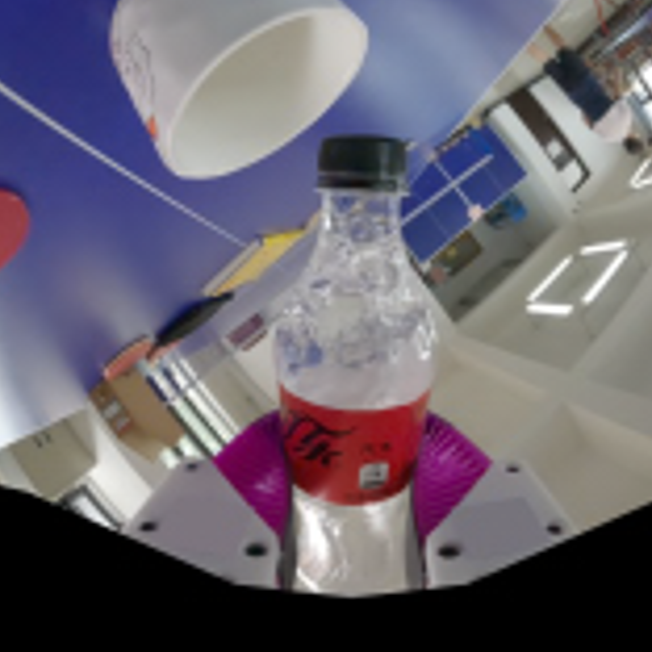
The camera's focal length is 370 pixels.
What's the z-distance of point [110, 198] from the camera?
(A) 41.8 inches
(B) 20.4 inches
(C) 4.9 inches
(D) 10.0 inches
(D) 10.0 inches
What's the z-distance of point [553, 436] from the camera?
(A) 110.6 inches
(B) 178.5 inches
(A) 110.6 inches
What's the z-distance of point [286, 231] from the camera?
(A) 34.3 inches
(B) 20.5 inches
(A) 34.3 inches
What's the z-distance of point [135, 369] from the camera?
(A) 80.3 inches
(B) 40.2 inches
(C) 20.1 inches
(B) 40.2 inches
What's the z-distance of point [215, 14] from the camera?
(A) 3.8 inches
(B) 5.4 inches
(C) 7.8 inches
(A) 3.8 inches
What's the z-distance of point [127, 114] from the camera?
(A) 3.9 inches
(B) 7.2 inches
(B) 7.2 inches
